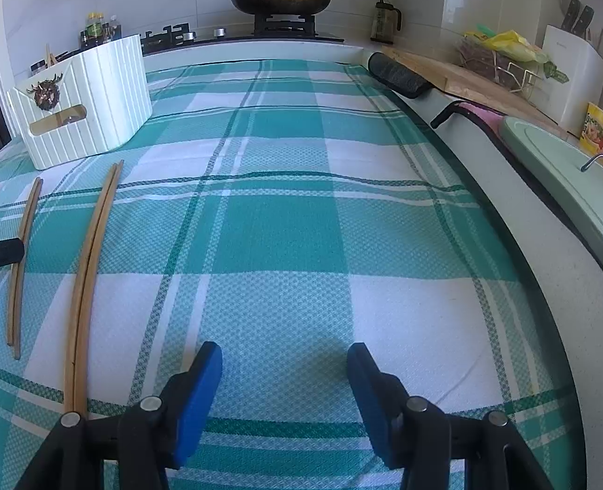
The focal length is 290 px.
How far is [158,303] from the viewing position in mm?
134

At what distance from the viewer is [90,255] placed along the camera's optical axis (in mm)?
150

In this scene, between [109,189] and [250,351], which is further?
[109,189]

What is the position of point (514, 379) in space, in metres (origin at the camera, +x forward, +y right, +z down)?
(0.106, 0.113, 0.066)

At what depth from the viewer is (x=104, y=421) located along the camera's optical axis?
2.29 inches

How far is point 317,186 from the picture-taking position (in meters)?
0.209

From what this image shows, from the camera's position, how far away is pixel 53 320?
117mm

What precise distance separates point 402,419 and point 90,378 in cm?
13.6

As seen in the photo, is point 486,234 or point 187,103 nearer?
point 486,234

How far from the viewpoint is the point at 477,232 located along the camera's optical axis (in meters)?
0.182

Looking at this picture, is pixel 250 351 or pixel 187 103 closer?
pixel 250 351

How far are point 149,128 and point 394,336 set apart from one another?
0.340 meters

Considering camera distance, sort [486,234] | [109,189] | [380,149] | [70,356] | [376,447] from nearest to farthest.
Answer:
[376,447] < [70,356] < [486,234] < [109,189] < [380,149]

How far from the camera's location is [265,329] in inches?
5.05

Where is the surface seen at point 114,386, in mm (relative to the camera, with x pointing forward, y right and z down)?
(99, -85, 63)

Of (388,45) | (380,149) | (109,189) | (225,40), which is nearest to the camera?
(109,189)

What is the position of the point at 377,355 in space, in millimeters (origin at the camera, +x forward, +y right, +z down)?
(121, 35, 49)

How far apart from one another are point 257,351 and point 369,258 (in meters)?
0.081

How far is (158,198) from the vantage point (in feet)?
0.640

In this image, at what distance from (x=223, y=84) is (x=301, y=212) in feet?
1.237

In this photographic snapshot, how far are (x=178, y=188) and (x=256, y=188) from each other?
0.201ft

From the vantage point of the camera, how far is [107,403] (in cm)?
9.3

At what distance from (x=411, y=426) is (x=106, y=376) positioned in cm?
12.9
